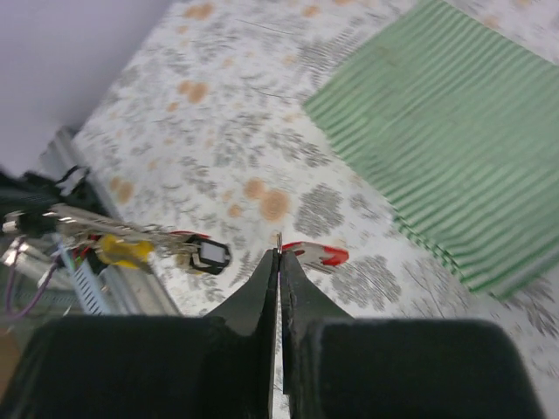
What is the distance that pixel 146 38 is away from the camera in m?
0.692

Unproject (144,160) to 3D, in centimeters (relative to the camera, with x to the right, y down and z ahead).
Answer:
(-22.8, -8.8, 56.2)

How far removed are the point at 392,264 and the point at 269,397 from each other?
28.2cm

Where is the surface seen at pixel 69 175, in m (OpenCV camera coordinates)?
(-0.410, -0.072, 0.652)

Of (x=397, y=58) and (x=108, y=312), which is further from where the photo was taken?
(x=108, y=312)

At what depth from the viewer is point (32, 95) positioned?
2.232ft

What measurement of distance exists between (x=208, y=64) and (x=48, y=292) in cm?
47.4

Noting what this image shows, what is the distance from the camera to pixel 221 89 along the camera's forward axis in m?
0.524

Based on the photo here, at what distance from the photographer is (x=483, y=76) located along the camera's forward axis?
327 mm

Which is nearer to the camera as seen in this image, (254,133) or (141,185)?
(254,133)

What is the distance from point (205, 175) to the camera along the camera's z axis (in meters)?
0.483

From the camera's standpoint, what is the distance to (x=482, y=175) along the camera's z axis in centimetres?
30.1

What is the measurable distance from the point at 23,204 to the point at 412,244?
0.980 ft

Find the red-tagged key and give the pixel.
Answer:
(321, 255)

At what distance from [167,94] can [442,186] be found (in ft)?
1.568

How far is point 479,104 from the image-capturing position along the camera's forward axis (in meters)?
0.321

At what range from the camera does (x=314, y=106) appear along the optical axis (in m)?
0.380
